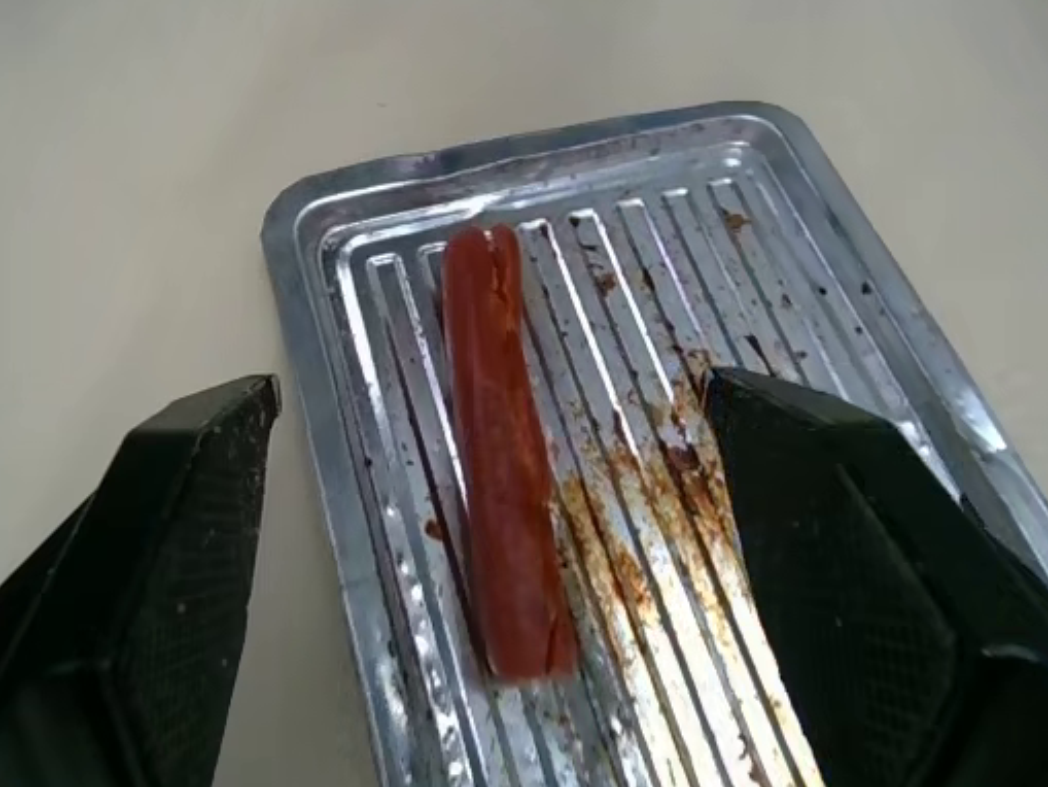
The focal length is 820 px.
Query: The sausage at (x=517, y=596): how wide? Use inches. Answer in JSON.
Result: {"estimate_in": 0.6}
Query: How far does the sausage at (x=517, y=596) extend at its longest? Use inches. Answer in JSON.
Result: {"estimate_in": 3.6}
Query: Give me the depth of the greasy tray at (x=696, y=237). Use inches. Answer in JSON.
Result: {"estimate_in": 7.6}
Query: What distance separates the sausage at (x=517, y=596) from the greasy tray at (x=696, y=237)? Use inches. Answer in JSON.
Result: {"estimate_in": 3.7}
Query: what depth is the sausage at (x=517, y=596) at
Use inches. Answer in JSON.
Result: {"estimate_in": 5.7}
